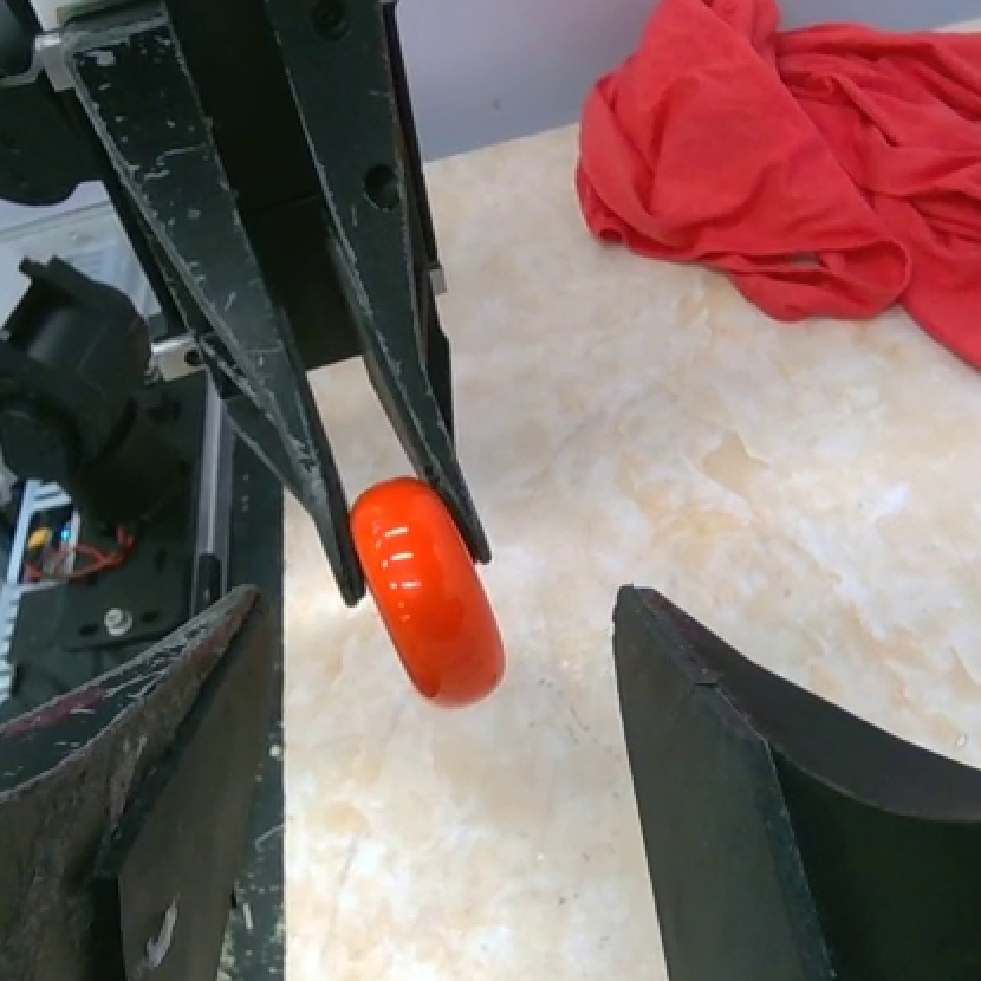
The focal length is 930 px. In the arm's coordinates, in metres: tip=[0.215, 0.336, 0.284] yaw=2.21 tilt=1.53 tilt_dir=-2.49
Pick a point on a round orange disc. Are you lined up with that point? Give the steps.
Round orange disc: at (417, 563)
Going straight down, the gripper lands at: (583, 949)
Error right in the image ≈ -0.009 m
Error up in the image ≈ 0.019 m
Image right, in the arm's axes = (cos(yaw), sin(yaw)) = (cos(2.21), sin(2.21)) = (-0.597, 0.803)
Image up, in the arm's axes = (-sin(yaw), cos(yaw)) = (-0.803, -0.597)
Move = error right × image right + error up × image up = -0.009 × (-0.597, 0.803) + 0.019 × (-0.803, -0.597) = (-0.010, -0.019) m
Target = tip + move = (0.215, 0.336) + (-0.010, -0.019) = (0.205, 0.317) m
Length of the move = √((-0.010)² + (-0.019)²) = 0.021 m
Lined up (within 0.02 m)? 0.021 ≥ 0.02, so no
